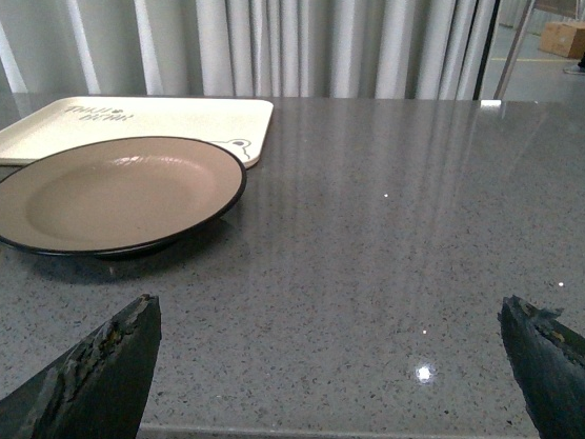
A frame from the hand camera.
Is point (356,354) nearer than 4 in to the camera or not?
=> no
Estimate how far from the lens the grey counter seen at (392,271) is. (Unit: inches) Reply in plain English.
=> About 13.8 in from the camera.
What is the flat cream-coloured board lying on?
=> The cream board is lying on the speckled grey tabletop.
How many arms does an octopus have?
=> An octopus has eight arms.
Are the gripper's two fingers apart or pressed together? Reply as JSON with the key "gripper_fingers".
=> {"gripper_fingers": "apart"}
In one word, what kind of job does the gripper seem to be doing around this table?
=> Tidying
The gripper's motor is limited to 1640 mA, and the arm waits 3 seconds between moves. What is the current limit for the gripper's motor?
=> The gripper's motor is limited to 1640 mA.
